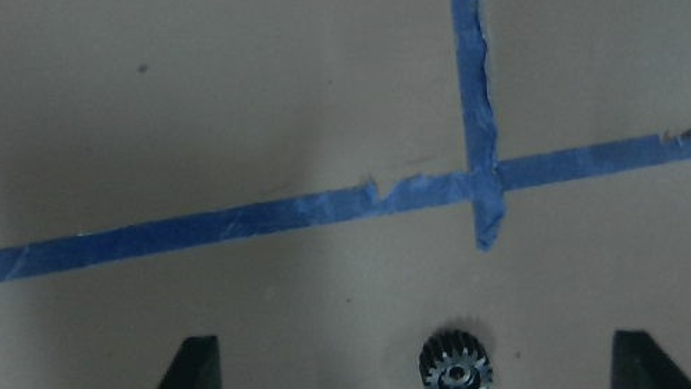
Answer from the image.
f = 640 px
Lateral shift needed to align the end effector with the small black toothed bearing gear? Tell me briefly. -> 1.7 centimetres right, roughly.
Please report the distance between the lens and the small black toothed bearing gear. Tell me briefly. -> The camera is 20.0 centimetres from the small black toothed bearing gear.
